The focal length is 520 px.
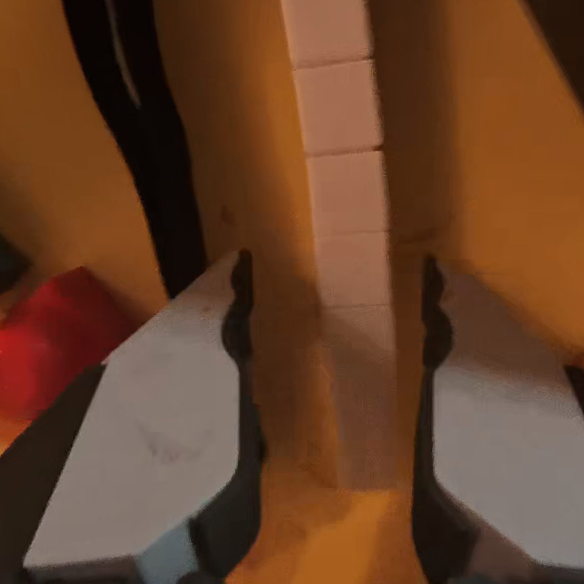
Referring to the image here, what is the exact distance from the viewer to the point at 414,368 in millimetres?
164

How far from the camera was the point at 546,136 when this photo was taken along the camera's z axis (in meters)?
0.14

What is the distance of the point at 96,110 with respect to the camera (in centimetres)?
15.6

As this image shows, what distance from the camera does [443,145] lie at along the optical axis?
14.4 centimetres

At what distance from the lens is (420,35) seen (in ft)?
0.45

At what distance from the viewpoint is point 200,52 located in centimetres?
14.7

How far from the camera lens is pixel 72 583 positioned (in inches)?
2.49

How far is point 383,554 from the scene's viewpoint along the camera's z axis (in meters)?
0.16
